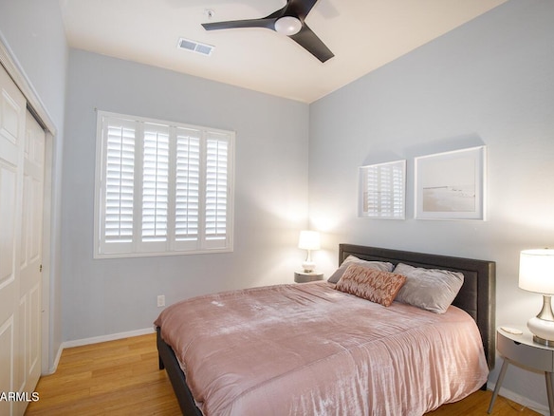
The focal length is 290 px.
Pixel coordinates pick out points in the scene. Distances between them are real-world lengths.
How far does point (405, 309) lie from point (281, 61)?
289cm

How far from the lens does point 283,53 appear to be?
3246mm

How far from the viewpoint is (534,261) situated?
1.94 meters

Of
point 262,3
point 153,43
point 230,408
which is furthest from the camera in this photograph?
point 153,43

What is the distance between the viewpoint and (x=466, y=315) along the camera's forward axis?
2.39 m

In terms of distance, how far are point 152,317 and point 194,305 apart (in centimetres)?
144

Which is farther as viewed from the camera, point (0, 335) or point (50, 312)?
point (50, 312)

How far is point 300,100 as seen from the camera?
460 cm

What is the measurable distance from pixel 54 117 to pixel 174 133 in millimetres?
1288

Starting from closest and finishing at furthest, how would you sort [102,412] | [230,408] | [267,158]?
[230,408]
[102,412]
[267,158]

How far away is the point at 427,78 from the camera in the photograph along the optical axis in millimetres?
3055

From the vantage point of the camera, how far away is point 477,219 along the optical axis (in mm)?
2596

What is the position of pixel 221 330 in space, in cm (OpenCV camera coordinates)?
(-36, 80, 191)

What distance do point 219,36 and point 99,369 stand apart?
132 inches

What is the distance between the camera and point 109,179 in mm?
3245

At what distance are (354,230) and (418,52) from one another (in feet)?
6.91

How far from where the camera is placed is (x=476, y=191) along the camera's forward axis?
8.58 ft

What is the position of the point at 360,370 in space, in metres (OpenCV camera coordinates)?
(0.46, 0.89, 1.62)

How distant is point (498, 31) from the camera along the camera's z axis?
251 cm

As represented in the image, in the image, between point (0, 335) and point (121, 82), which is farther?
point (121, 82)

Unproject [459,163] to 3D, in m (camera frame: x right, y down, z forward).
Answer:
(1.68, -0.41, 2.73)

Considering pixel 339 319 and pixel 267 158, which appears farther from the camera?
pixel 267 158

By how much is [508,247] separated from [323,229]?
2263mm
